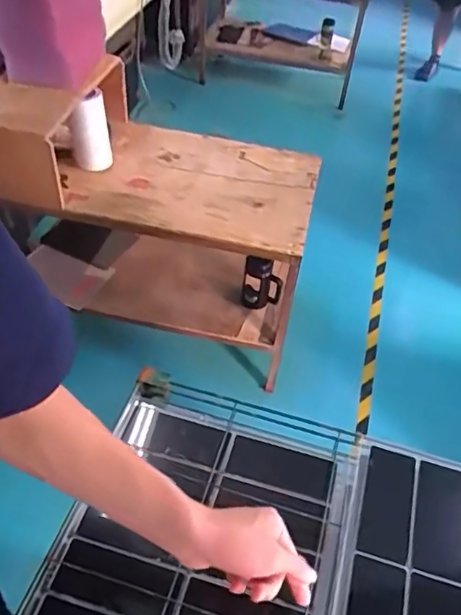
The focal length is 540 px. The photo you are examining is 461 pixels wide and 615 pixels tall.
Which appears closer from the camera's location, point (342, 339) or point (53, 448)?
point (53, 448)

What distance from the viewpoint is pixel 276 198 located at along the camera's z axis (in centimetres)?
158.8

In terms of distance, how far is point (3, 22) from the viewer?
4.886 feet

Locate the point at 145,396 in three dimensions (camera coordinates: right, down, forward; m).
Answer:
(-0.116, 0.121, 0.728)

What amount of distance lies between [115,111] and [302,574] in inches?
66.25

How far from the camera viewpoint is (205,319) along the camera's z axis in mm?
1828

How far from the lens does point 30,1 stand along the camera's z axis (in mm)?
1441

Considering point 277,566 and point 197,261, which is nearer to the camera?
point 277,566

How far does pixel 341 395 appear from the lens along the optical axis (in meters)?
1.86

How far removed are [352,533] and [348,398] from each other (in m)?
1.28

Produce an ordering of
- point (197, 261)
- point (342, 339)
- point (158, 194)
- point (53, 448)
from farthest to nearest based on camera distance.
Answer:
point (342, 339) > point (197, 261) > point (158, 194) > point (53, 448)

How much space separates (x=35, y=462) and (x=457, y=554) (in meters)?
0.74

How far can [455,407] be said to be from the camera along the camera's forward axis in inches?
78.18

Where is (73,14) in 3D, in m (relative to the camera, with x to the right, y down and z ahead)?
(-0.415, -0.771, 1.474)

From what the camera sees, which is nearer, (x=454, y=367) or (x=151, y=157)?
(x=151, y=157)

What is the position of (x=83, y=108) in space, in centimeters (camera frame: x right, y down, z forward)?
(-39.9, -53.9, 150.1)

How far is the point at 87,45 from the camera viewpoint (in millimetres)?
1521

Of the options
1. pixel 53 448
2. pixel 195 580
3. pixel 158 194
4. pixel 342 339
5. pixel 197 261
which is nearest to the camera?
pixel 53 448

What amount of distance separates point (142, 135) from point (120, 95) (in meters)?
0.17

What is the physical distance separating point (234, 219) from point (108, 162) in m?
0.49

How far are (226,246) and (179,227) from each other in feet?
0.43

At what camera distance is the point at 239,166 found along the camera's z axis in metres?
1.70

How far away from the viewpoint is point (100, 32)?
158.3 centimetres
